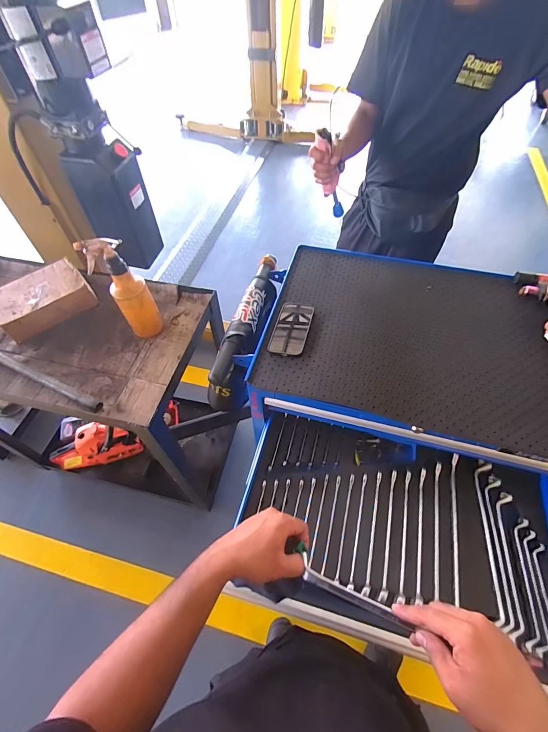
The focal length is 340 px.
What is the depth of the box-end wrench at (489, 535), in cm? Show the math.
Opposite edges: (490, 465), (495, 599)
Real size across the line of sight: about 25.6 cm
Apparent size = sqrt((495 - 490)^2 + (599 - 465)^2) = 134 px
Depth = focal length * real size / apparent size = 340 * 25.6 / 134 = 65.0 cm
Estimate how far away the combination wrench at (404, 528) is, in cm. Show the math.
Opposite edges: (407, 472), (401, 604)
Real size across the line of sight: about 25.0 cm
Apparent size = sqrt((407 - 401)^2 + (604 - 472)^2) = 132 px
Depth = focal length * real size / apparent size = 340 * 25.0 / 132 = 64.4 cm
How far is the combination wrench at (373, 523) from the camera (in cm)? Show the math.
Opposite edges: (381, 471), (365, 595)
Real size across the line of sight: about 23.6 cm
Apparent size = sqrt((381 - 365)^2 + (595 - 471)^2) = 125 px
Depth = focal length * real size / apparent size = 340 * 23.6 / 125 = 64.2 cm
